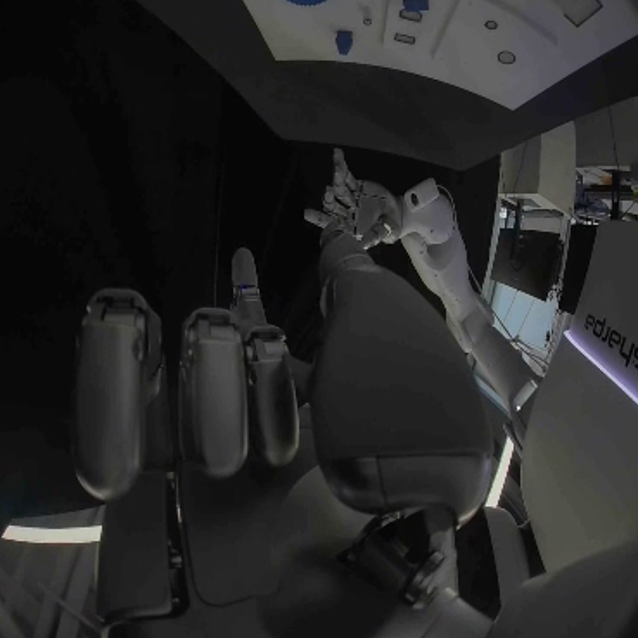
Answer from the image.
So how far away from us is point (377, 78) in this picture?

approx. 285 millimeters

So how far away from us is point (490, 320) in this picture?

approx. 546 millimeters

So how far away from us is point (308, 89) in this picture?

approx. 348 millimeters

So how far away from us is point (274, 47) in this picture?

approx. 231 millimeters

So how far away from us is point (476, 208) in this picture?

approx. 1179 millimeters

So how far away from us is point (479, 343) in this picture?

approx. 543 millimeters

